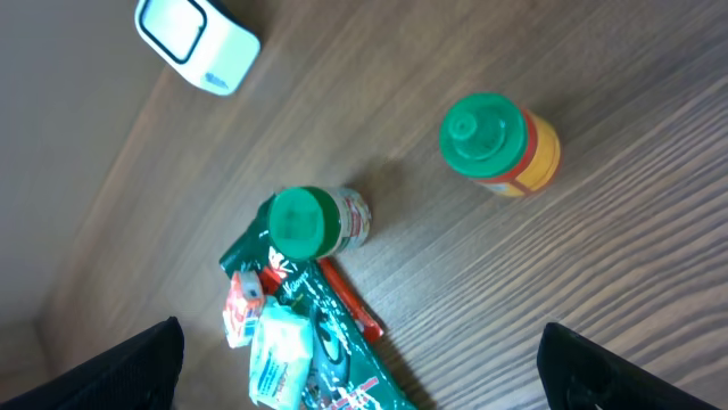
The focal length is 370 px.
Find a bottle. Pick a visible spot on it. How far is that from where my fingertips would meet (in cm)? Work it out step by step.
Where the fingertips would meet: pixel (359, 339), depth: about 9.5 cm
Bottle: pixel (498, 142), depth: about 18.6 cm
Ahead = object depth - fingertip depth = 18.6 - 9.5 = 9.1 cm
Right of the fingertips: about 7.0 cm
Down from the fingertips: about -6.6 cm
Distance = sqrt(ahead^2 + right^2 + down^2) = sqrt(9.1^2 + 7.0^2 + (-6.6)^2) = 13.2 cm
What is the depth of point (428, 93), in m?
0.346
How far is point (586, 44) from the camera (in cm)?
28.0
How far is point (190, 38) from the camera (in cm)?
42.3
